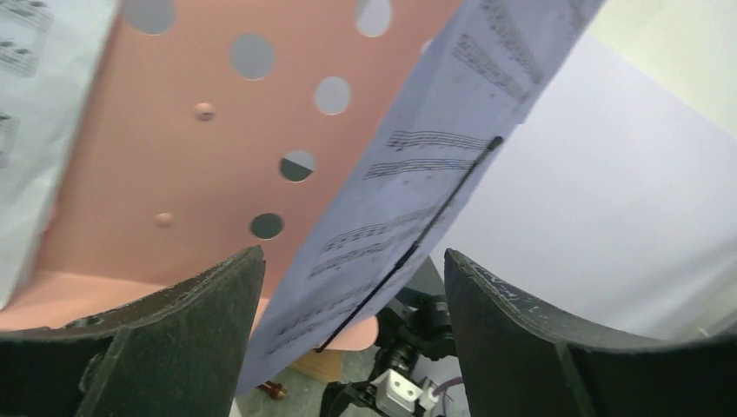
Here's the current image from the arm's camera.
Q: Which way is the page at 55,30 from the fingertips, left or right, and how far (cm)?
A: 10.8 left
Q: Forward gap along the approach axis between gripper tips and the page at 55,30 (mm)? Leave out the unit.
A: 55
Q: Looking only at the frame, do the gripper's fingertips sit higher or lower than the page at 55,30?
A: lower
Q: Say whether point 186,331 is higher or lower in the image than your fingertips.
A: lower
